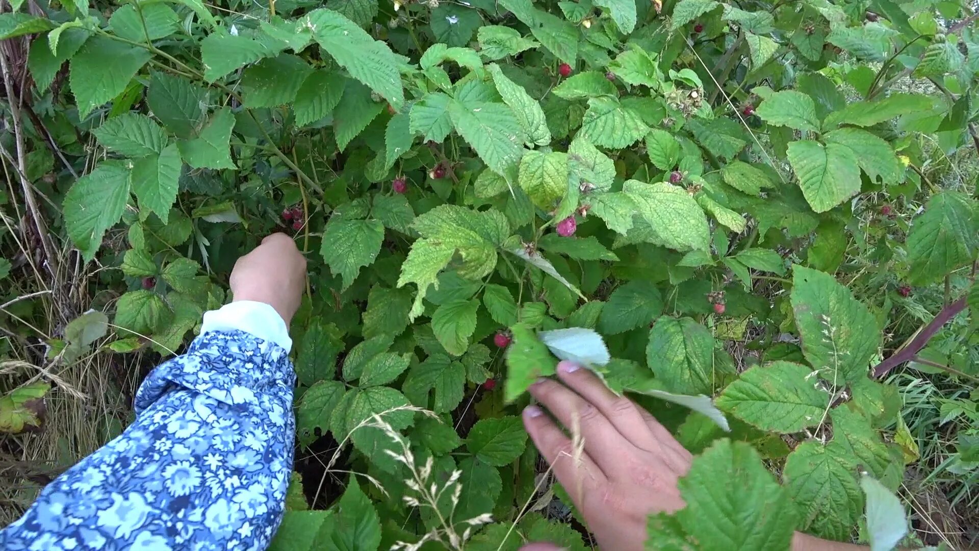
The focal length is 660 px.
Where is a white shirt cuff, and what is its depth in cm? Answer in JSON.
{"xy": [249, 322], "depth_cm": 58.4}
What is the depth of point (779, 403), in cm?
47.2
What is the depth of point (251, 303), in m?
0.593
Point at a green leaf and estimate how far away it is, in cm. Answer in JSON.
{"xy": [832, 325], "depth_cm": 49.6}
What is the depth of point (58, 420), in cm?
76.8
